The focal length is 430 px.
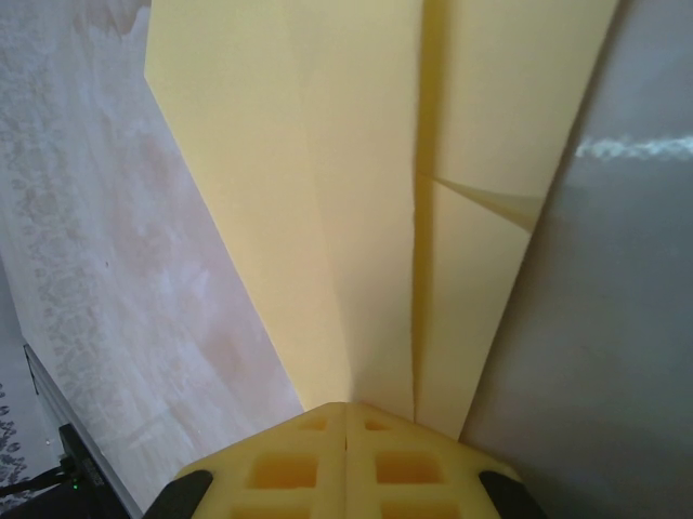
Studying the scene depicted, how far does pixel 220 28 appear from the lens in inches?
3.81

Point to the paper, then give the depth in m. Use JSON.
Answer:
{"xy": [357, 216], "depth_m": 0.079}

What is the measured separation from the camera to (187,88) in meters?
0.113

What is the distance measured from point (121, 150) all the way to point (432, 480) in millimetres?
154

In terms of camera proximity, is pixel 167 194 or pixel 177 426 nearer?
pixel 167 194

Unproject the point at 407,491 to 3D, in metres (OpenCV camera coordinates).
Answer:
(0.008, 0.031, 0.058)

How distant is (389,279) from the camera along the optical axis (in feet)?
0.253

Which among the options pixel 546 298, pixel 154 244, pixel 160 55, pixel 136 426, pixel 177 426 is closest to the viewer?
pixel 546 298

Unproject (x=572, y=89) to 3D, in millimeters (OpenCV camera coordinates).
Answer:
(27, -21, 51)

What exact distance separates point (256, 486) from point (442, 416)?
0.112ft

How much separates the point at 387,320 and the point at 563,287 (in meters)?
0.032

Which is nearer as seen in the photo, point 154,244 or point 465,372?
point 465,372

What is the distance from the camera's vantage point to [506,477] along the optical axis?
0.061m

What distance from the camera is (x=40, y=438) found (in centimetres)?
58.9

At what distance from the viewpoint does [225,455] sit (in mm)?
68

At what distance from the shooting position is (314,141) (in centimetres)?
8.3

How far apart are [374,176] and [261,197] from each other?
0.036 metres

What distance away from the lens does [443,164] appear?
0.212 ft
